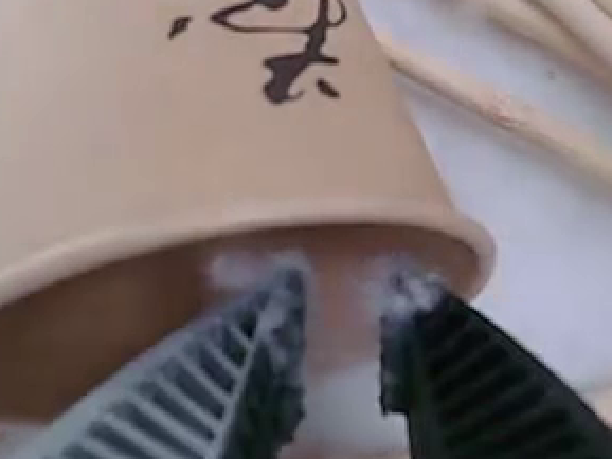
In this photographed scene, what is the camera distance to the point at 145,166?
0.319 feet

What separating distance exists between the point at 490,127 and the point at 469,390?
53mm

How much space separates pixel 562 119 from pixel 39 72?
0.08m

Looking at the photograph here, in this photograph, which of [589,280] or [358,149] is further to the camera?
[589,280]

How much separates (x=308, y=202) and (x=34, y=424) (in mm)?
56

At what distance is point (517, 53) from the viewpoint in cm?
14.6

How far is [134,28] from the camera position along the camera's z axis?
0.11 metres

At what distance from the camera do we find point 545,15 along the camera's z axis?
5.55 inches

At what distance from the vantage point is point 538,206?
14.4cm

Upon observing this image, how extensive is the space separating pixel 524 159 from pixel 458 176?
0.41 inches

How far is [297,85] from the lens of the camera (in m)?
0.11

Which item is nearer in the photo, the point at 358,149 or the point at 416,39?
the point at 358,149

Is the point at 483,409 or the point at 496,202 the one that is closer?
the point at 483,409

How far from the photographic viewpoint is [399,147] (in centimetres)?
10.6

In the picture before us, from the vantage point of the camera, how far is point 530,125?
0.14m

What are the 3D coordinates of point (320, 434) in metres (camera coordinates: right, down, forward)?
(0.002, 0.031, 0.151)

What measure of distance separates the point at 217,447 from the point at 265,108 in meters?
0.04

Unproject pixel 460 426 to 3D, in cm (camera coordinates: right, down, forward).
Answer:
(1.6, 2.0, 10.1)

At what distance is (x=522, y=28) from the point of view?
14.4cm

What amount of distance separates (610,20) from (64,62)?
0.254ft

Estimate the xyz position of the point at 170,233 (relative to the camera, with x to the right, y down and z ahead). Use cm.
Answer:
(-1.3, 0.0, 9.2)
